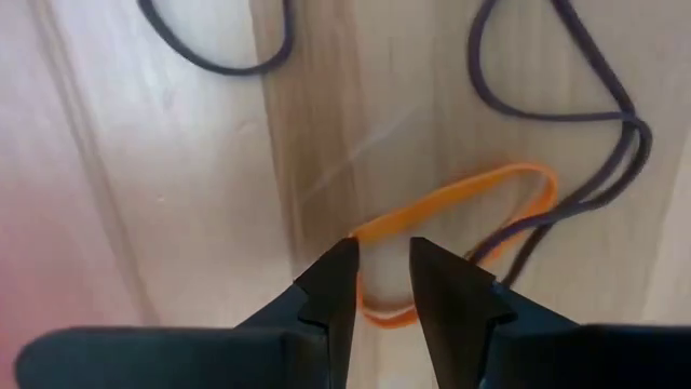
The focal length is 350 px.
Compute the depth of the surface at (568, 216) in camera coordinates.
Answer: The camera is 11.6cm from the surface at (568, 216).
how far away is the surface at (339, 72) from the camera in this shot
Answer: It's roughly 9.0cm from the lens.
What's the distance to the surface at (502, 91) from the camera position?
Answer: Approximately 9.9cm.
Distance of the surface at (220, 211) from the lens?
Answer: That's 9.6cm.
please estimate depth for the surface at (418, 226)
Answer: The camera is 10.8cm from the surface at (418, 226).
